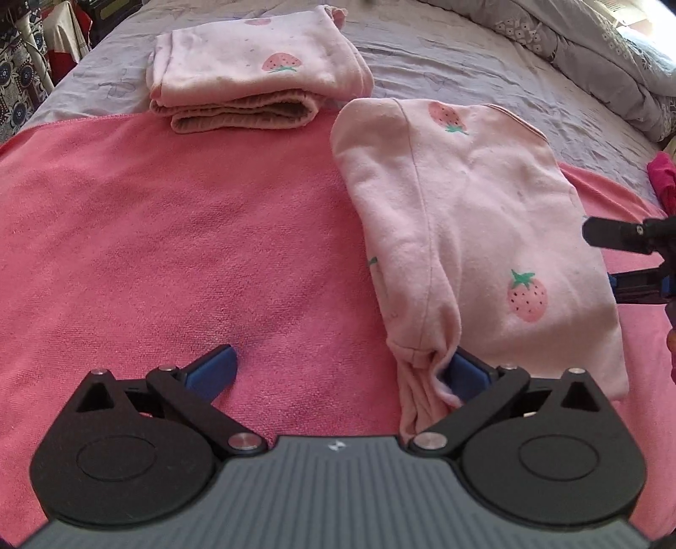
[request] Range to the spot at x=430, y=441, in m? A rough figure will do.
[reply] Roughly 0.06m.
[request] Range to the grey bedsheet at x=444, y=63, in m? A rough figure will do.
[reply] Roughly 0.33m.
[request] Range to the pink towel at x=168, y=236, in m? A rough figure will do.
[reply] Roughly 0.16m.
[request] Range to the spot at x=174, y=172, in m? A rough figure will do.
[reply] Roughly 0.18m.
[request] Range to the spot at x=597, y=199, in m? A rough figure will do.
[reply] Roughly 0.29m.
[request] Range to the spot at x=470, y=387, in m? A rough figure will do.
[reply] Roughly 0.10m.
